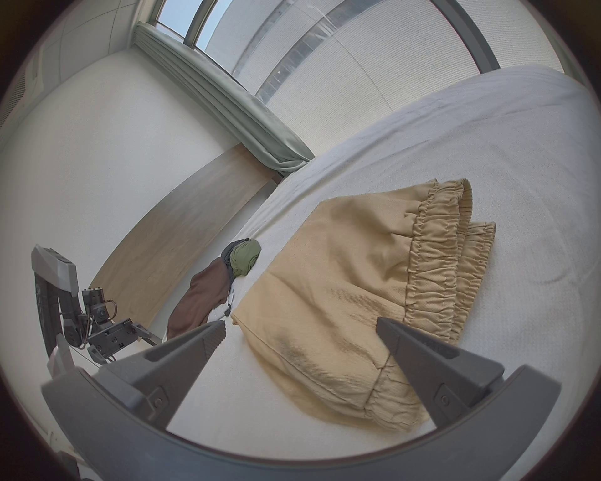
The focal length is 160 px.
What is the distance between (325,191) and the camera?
408 mm

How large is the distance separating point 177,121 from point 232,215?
2.974ft

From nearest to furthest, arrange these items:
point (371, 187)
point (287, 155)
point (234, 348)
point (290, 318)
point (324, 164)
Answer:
point (290, 318) < point (234, 348) < point (371, 187) < point (324, 164) < point (287, 155)

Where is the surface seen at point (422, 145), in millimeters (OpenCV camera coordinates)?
(230, -179, 232)

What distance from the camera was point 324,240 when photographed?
0.621ft

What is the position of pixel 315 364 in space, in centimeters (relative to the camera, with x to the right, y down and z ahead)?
(0.9, 7.9, 8.8)

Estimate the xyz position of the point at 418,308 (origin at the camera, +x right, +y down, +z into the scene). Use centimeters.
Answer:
(7.4, 4.2, 8.4)

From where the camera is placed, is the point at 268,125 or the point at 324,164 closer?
the point at 324,164

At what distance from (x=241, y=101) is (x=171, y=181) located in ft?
2.36

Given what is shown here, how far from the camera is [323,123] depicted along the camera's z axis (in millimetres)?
967

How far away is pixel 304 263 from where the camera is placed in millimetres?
180

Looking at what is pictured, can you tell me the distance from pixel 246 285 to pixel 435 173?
1.332ft

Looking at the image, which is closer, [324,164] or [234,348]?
[234,348]

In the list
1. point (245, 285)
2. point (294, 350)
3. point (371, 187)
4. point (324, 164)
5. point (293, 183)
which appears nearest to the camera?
point (294, 350)

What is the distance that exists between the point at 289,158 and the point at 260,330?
1220 mm

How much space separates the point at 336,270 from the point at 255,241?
14.72 inches

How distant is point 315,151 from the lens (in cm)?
114.1

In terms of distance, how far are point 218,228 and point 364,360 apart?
1020 millimetres

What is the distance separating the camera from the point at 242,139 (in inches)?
42.05

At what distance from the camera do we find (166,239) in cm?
73.4

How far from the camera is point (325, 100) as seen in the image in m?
0.85

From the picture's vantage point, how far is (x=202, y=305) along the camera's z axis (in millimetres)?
368

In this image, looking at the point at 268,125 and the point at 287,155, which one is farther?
the point at 287,155
